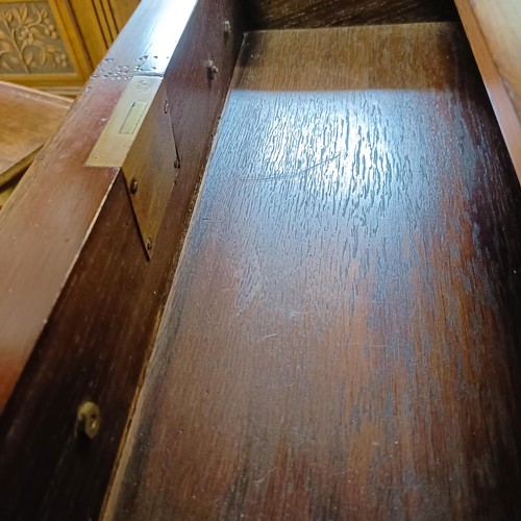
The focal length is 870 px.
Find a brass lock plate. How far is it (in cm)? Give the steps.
Pixel: (142, 151)
Edges: (135, 76), (150, 255)
Size in the image = √((150 − 135)² + (255 − 76)²) = 180 px
Physical size ≈ 5.1 cm
Distance from the camera = focal length × physical size ÷ size in the image = 870 × 5.1 ÷ 180 = 24.6 cm
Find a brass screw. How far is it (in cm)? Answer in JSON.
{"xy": [89, 419], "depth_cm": 21.0}
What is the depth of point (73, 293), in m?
0.203
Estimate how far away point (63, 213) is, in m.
0.213
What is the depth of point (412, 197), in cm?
29.1
